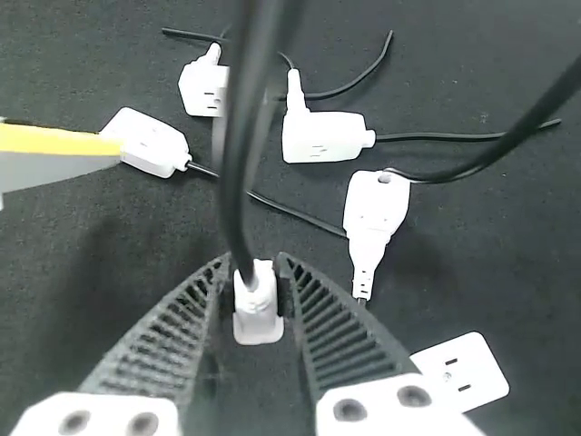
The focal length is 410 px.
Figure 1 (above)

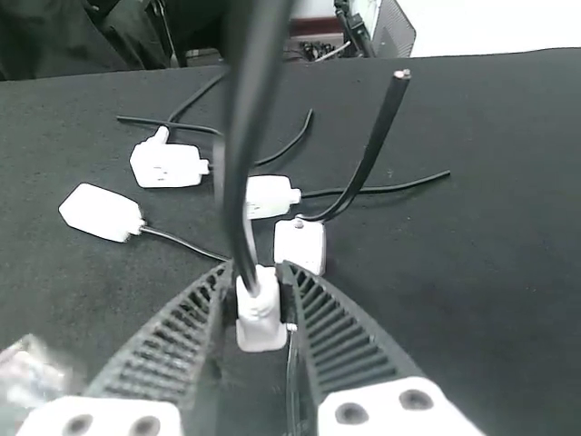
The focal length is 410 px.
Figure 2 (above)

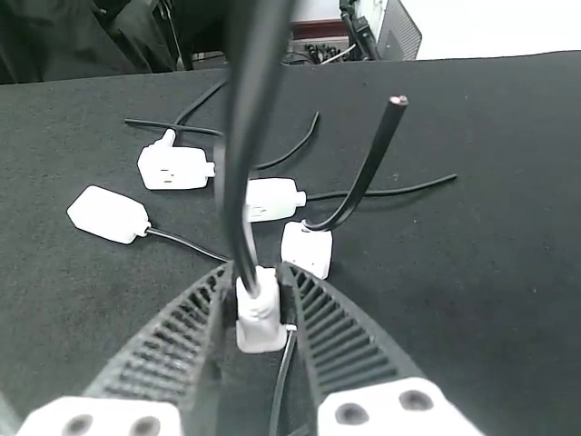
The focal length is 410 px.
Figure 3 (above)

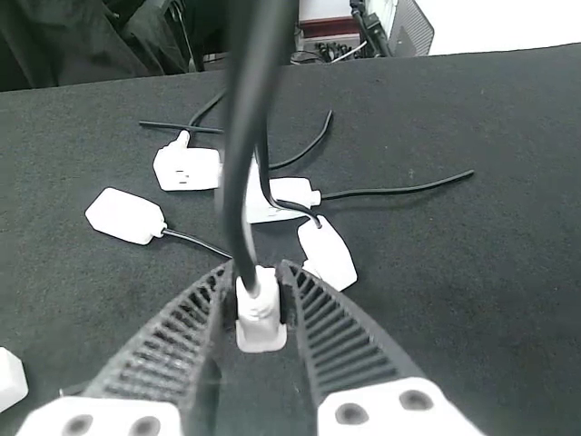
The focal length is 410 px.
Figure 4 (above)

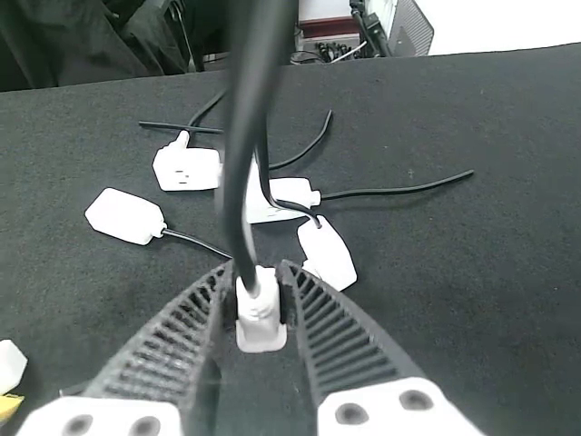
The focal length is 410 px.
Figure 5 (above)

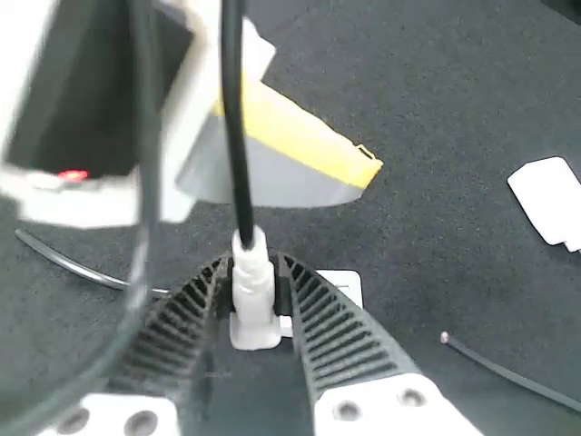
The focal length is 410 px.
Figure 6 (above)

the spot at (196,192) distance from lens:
97 mm
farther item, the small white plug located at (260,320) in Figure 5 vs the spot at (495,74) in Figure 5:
the spot at (495,74) in Figure 5
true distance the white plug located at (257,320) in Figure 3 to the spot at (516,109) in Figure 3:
334 mm
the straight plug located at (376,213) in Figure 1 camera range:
207 mm
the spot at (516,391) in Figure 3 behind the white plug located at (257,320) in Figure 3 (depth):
111 mm
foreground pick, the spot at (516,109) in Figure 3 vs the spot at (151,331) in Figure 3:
the spot at (151,331) in Figure 3
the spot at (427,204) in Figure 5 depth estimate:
299 mm
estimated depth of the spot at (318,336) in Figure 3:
99 mm
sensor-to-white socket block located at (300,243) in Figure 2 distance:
245 mm
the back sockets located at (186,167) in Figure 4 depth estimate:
302 mm
